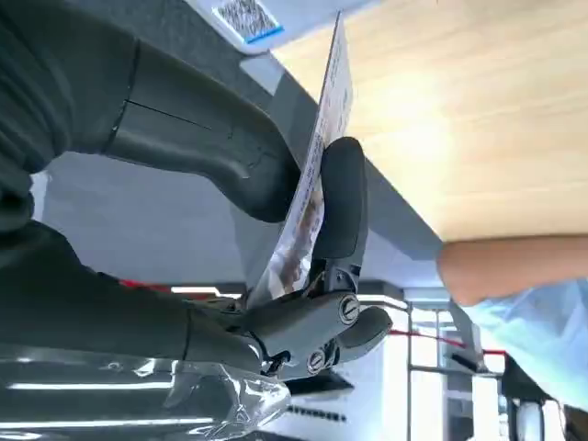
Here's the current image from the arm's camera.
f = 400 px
What distance separates the surface at (x=549, y=412) from the camera?
A) 269.0 cm B) 40.5 cm C) 143.1 cm D) 76.1 cm
Answer:
C
So how far away from us is the surface at (x=561, y=310) in this picture?
A) 215.7 cm B) 27.8 cm C) 108.9 cm D) 55.0 cm
Answer:
D
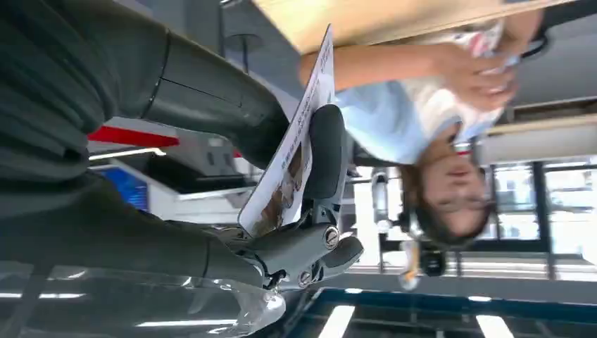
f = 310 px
What distance separates the surface at (x=480, y=207) from the camera?
A) 129.8 cm B) 242.0 cm C) 451.5 cm D) 69.6 cm
Answer:
D
So how far away from us is the surface at (x=393, y=89) in this picture?
A) 67.6 cm B) 131.0 cm C) 491.9 cm D) 253.9 cm
Answer:
A
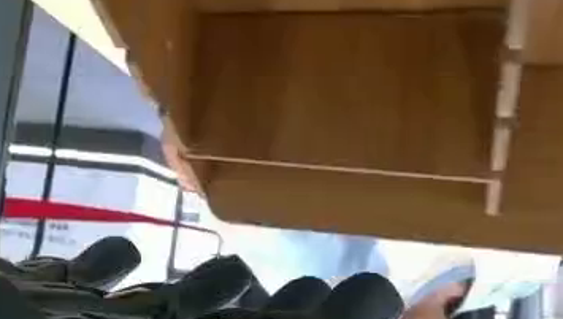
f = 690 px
What distance separates the surface at (x=281, y=127) from the camera?
A) 22.4 cm B) 48.0 cm
Answer:
A
So how far away from us is the surface at (x=363, y=207) in this picture?
A) 23.9 cm B) 41.1 cm
Answer:
A
